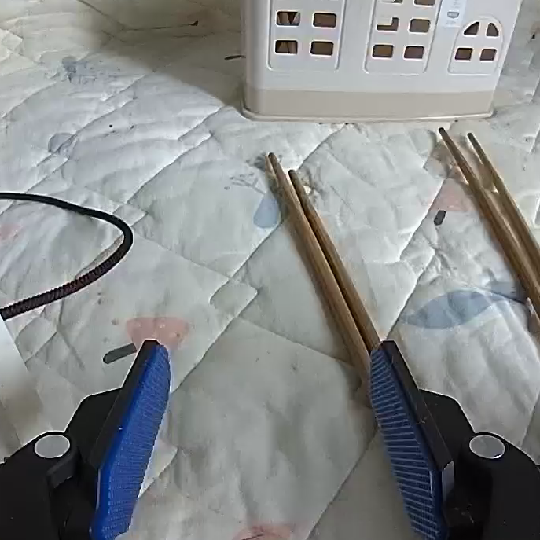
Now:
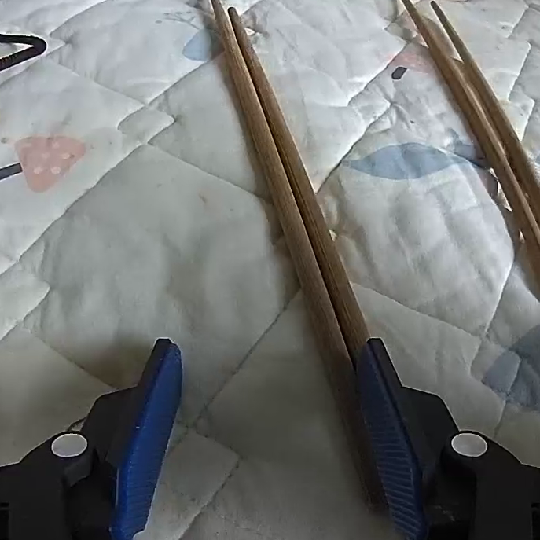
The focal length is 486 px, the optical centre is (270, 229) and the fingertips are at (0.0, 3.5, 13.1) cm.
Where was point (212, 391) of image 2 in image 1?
[316, 518]
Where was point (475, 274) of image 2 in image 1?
[511, 401]
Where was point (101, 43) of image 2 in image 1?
[180, 215]
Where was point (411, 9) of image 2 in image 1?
[452, 147]
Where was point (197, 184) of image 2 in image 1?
[287, 354]
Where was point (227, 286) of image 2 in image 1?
[321, 438]
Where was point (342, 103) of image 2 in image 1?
[394, 259]
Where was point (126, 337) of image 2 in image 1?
[247, 486]
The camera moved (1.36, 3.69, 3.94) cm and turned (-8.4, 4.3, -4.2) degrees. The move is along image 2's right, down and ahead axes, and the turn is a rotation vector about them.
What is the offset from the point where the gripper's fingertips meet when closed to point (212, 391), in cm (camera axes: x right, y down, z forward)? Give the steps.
Match in image 1: (316, 518)
Lens distortion: too large to triangulate
Estimated depth ≈ 12.3 cm
Right of the camera ≈ -1.5 cm
Down from the camera ≈ 4.3 cm
Offset = (right, down, depth) - fingertips = (-1.5, 4.3, 12.3) - (0.0, 3.5, 13.1) = (-1.5, 0.8, -0.8) cm
Would the fingertips close on that exact spot? yes
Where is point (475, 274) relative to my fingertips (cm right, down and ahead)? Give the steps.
Match in image 1: (511, 401)
Lens distortion: too large to triangulate
Estimated depth ≈ 15.6 cm
Right of the camera ≈ 7.1 cm
Down from the camera ≈ 1.6 cm
Offset = (right, down, depth) - fingertips = (7.1, 1.6, 15.6) - (0.0, 3.5, 13.1) = (7.1, -1.9, 2.5) cm
Would the fingertips close on that exact spot? no
